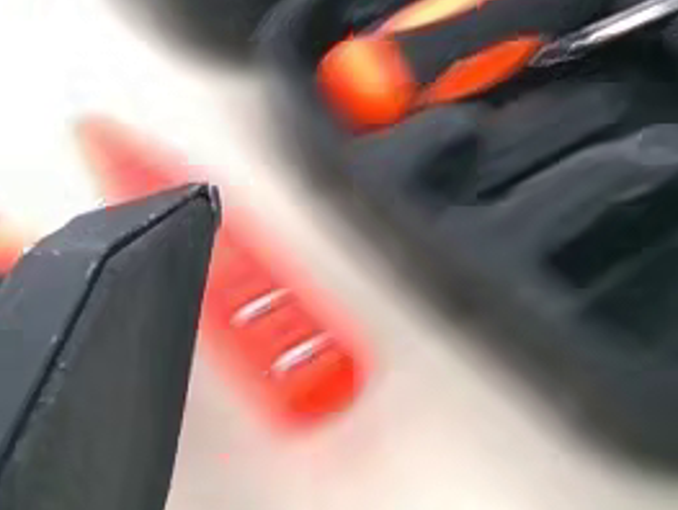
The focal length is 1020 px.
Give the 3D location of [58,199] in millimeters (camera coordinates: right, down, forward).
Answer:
(-55, -11, 211)

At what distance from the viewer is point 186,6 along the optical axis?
0.767ft

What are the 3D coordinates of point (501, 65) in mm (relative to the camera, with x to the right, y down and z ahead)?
(34, -39, 207)

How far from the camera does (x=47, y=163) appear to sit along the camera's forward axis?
21.8cm

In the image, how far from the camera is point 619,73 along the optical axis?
0.688ft

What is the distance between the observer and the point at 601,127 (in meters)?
0.20

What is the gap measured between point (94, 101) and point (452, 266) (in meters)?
0.10

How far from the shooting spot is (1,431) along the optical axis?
6.7cm

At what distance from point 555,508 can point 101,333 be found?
9.6cm

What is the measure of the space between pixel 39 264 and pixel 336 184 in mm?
107

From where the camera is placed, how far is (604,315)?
0.542 ft

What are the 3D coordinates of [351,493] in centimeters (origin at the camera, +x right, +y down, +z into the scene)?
(0.2, 3.6, 15.8)

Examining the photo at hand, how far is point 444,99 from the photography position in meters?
0.20

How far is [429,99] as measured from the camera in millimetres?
201

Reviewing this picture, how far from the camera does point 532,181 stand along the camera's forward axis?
0.17 m

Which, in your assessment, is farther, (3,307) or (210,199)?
(210,199)

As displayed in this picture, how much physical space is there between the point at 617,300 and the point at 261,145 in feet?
0.28

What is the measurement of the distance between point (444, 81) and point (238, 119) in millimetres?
47
